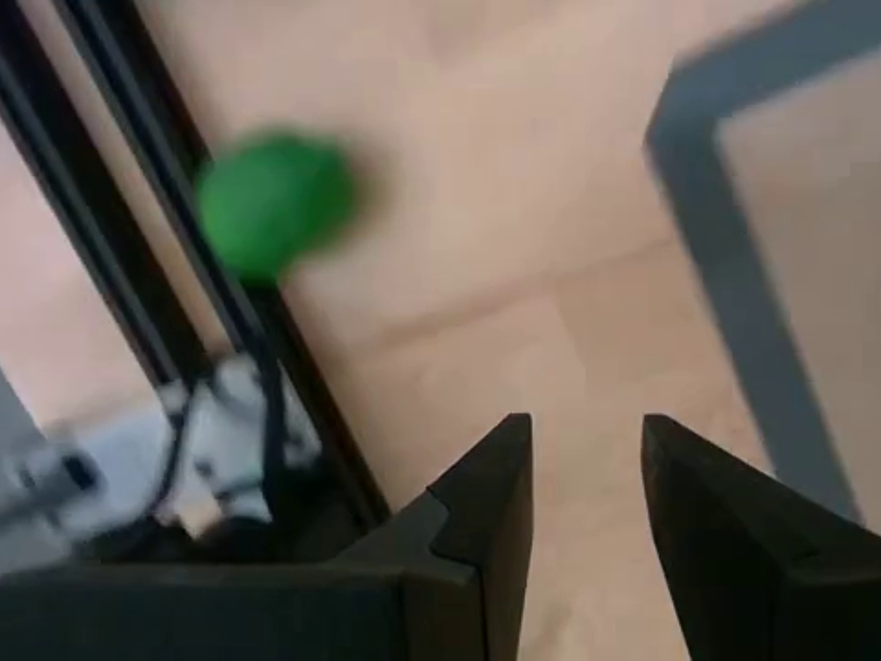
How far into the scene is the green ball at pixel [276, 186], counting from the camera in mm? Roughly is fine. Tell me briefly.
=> Around 214 millimetres.
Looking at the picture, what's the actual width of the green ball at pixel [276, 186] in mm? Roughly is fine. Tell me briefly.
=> Approximately 59 millimetres.
